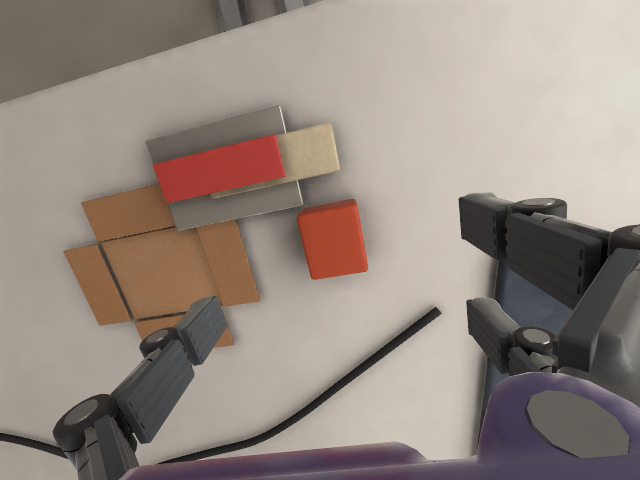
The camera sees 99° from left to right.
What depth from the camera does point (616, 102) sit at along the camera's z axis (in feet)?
0.807

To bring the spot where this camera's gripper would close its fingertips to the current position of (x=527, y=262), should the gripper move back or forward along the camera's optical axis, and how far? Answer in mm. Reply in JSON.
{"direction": "back", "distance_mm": 61}

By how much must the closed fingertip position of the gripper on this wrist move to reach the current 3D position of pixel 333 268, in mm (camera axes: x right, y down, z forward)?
(5, 1, 129)

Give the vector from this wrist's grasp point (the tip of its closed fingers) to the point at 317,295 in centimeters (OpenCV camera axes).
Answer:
(-1.2, 4.0, 18.6)

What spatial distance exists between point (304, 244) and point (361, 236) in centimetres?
5.6

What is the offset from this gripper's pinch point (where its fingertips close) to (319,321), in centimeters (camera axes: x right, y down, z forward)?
(-0.9, 7.5, 19.6)

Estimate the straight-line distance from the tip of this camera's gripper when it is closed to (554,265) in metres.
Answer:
0.092

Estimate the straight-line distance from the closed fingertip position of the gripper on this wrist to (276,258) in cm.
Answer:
18.8

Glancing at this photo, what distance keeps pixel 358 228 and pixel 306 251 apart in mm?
56

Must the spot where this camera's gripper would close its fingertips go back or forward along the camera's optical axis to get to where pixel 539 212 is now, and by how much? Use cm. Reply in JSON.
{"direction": "back", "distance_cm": 5.8}

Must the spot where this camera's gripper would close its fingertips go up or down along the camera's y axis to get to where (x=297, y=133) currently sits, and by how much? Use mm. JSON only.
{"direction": "up", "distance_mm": 129}

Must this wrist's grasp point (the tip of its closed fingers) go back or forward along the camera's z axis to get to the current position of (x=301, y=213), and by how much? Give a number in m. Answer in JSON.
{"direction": "forward", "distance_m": 0.122}

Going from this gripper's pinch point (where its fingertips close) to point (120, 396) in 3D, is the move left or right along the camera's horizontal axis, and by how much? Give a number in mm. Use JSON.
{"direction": "left", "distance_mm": 74}

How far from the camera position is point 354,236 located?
26.2cm

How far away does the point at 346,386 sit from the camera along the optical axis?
0.365m

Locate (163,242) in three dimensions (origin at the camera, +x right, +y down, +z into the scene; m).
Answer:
(-0.187, 0.003, 0.326)

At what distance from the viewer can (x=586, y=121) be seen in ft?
0.828

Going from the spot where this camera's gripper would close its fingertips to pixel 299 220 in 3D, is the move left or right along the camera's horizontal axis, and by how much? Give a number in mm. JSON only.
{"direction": "left", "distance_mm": 28}

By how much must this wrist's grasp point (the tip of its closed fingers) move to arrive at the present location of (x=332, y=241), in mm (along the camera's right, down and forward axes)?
(4, -26, 121)

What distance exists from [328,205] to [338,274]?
2.78 inches
